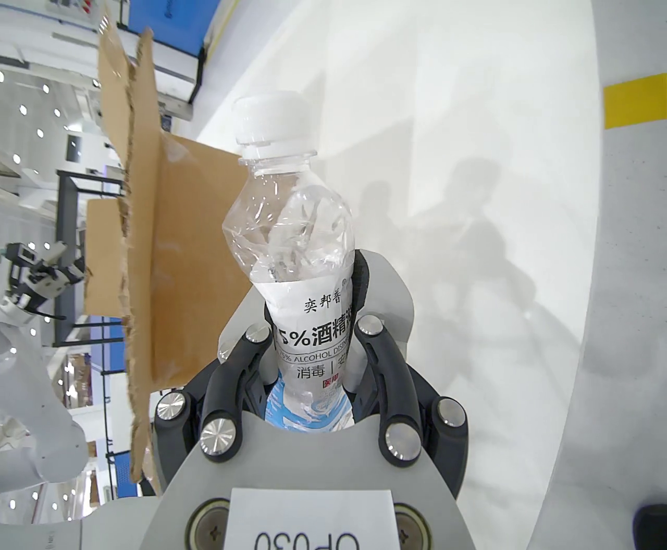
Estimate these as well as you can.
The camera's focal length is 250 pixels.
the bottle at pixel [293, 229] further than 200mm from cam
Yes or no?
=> No
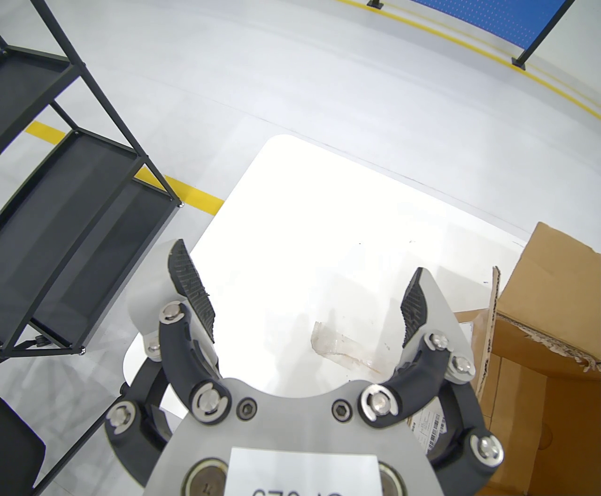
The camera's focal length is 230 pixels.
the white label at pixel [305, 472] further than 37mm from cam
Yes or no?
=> Yes
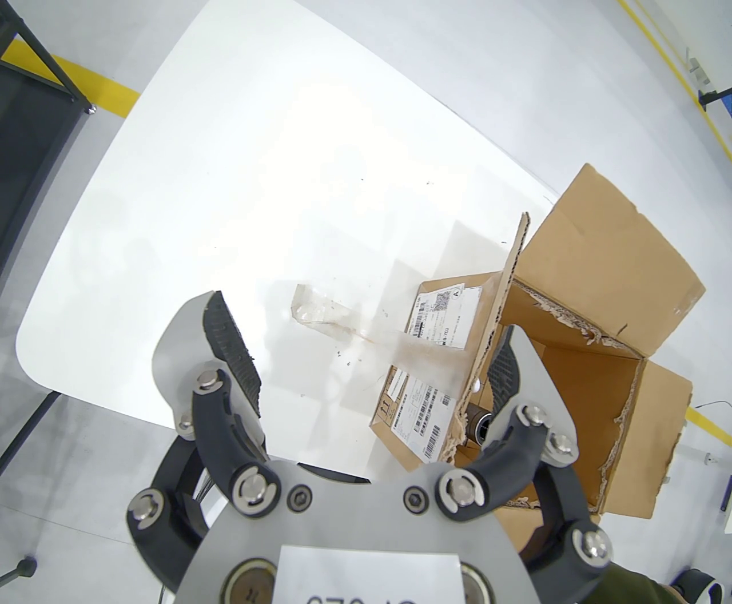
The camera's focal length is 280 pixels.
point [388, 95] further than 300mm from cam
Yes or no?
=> Yes
